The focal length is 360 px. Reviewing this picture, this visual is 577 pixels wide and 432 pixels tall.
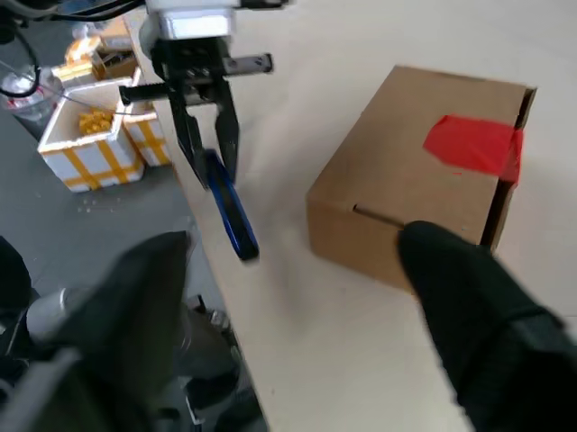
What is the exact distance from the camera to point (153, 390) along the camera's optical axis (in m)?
0.07

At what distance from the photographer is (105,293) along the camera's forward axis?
0.07m

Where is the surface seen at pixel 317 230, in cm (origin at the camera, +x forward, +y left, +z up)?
(21.0, -2.1, -0.9)

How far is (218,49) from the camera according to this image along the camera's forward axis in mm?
243

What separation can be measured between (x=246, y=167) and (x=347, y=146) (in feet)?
0.36

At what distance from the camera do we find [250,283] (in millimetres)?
228

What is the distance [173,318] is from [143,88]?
0.24 metres

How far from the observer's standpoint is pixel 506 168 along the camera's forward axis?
185 mm

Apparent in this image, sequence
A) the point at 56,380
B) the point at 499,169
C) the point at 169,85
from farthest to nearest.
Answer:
the point at 169,85
the point at 499,169
the point at 56,380

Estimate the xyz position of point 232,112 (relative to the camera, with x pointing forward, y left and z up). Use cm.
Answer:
(25.4, 3.6, 7.4)

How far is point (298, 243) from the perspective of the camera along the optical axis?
24.3 cm

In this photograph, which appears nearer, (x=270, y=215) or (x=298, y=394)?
(x=298, y=394)

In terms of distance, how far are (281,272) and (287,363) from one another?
0.189 feet

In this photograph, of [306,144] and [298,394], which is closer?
[298,394]

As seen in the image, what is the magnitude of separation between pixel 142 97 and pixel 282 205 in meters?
0.14

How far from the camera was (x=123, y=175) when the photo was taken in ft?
5.00

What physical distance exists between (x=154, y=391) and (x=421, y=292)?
0.07 meters

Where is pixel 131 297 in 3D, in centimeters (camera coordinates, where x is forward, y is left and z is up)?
(6.6, 2.8, -1.6)

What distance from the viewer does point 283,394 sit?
0.608ft

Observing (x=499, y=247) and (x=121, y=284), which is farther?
(x=499, y=247)

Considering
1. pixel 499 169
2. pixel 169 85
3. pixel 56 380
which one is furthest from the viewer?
pixel 169 85

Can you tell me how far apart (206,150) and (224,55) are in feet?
0.23

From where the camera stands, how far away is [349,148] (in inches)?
8.27
